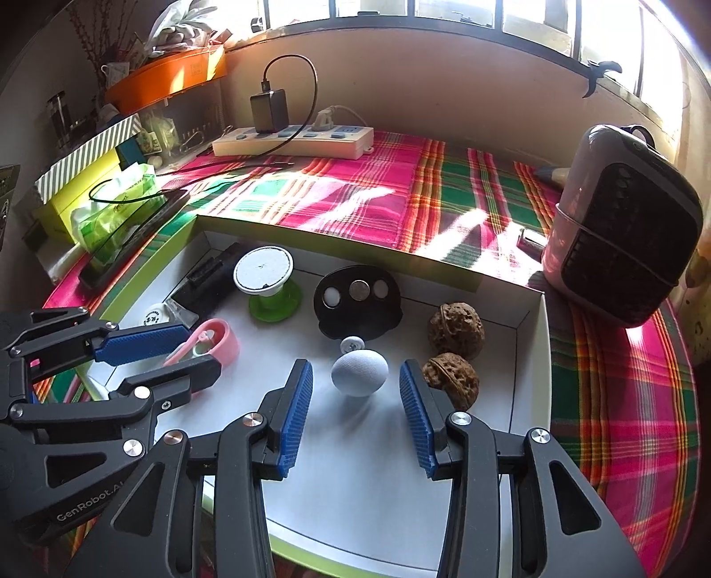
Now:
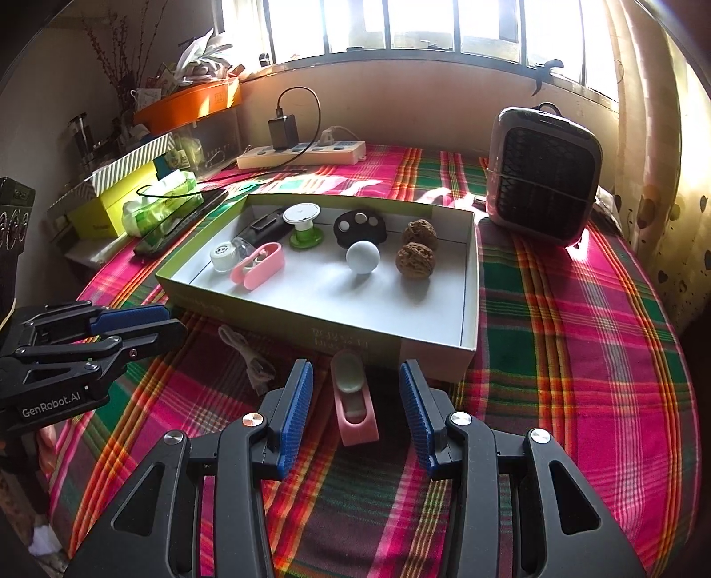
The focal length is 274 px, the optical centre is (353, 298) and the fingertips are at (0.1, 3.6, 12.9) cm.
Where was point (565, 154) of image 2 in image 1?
[667, 216]
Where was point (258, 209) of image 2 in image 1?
[213, 237]
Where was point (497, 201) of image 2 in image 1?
[565, 261]
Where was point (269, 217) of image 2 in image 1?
[215, 260]
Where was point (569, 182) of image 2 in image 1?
[661, 254]
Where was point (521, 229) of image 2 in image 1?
[585, 304]
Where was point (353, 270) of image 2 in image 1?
[341, 391]
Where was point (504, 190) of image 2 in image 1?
[578, 248]
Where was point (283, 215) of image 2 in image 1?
[234, 269]
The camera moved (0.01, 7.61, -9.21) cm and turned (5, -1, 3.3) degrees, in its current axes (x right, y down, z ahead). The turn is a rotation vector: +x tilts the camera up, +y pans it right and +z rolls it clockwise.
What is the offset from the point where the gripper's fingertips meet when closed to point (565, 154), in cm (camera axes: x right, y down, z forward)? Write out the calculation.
Match in image 1: (667, 216)
Lens distortion: too large to triangulate
Estimated depth ≈ 16.3 cm
Right of the camera ≈ 18.9 cm
Down from the camera ≈ -12.8 cm
From the fingertips = (right, down, depth) − fingertips = (18.9, -12.8, 16.3) − (0.1, 3.6, 12.9) = (18.8, -16.4, 3.4) cm
If I closed now, would that point be between the fingertips? no
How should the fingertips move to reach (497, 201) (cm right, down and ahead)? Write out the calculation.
Match in image 1: (565, 261)
Lens distortion: too large to triangulate
Estimated depth ≈ 23.3 cm
Right of the camera ≈ 14.3 cm
Down from the camera ≈ -9.6 cm
From the fingertips = (right, down, depth) − fingertips = (14.3, -9.6, 23.3) − (0.1, 3.6, 12.9) = (14.2, -13.2, 10.4) cm
If I closed now, would that point be between the fingertips? no
